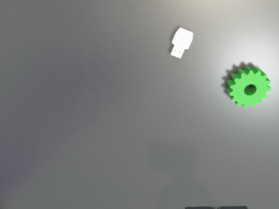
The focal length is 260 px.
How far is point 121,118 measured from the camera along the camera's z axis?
1.103 ft

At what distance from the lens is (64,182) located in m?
0.392

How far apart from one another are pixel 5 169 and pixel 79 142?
0.411 ft

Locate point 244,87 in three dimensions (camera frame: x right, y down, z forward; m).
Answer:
(0.118, -0.020, 0.293)

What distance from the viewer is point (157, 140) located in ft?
1.146

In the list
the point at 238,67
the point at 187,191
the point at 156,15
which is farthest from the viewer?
the point at 187,191

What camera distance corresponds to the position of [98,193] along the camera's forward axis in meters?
0.400

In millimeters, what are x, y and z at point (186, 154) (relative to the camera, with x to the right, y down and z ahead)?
(65, 69, 358)

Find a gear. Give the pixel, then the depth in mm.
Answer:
[252, 92], 300 mm

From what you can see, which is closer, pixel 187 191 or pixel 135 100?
pixel 135 100

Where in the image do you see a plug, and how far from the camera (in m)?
(181,42), 0.281 m

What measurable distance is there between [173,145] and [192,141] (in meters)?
0.026

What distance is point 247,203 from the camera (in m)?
0.397

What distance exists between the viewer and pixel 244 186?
0.381 m

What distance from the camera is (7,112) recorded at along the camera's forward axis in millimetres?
339

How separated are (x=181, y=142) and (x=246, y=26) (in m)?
0.162

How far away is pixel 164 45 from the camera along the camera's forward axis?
0.291 metres

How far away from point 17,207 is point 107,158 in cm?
18.5

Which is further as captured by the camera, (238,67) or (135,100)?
(135,100)
